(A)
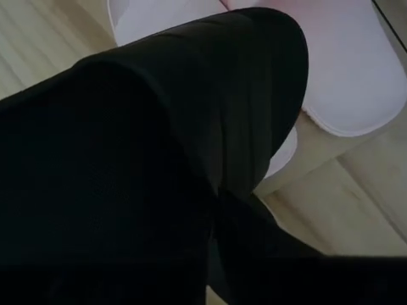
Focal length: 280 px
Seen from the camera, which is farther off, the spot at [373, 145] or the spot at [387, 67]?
The spot at [373, 145]
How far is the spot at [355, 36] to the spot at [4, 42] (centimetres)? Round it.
~44 cm
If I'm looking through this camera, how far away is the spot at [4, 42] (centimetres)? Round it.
~37 cm
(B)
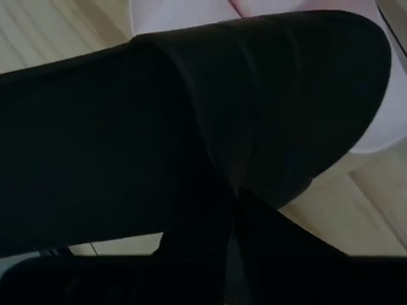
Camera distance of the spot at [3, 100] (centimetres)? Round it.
~11 cm
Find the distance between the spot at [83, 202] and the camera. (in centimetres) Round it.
~11 cm
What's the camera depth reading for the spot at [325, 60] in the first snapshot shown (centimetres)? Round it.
~22 cm
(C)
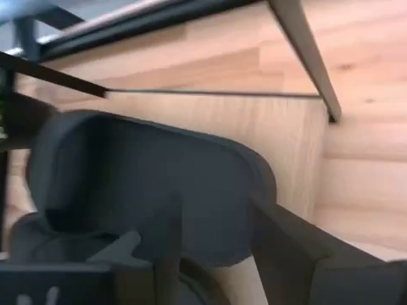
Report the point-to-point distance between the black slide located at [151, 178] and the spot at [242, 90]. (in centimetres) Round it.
~12 cm
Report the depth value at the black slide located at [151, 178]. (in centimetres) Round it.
~19 cm
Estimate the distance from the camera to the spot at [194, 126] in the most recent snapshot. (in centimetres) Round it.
~22 cm
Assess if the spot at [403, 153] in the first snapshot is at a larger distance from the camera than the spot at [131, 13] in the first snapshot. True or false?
True
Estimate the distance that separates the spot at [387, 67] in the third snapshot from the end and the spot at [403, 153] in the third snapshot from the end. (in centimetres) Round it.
~12 cm
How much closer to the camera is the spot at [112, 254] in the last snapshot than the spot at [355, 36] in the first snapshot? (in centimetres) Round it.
16 cm
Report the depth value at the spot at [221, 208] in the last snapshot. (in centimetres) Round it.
~17 cm
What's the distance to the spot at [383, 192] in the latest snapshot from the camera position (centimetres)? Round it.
~19 cm
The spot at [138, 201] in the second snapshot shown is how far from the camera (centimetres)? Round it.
~12 cm
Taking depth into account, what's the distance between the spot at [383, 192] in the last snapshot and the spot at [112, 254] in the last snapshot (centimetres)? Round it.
~19 cm
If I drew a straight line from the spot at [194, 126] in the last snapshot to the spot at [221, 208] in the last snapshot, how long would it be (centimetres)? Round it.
~7 cm
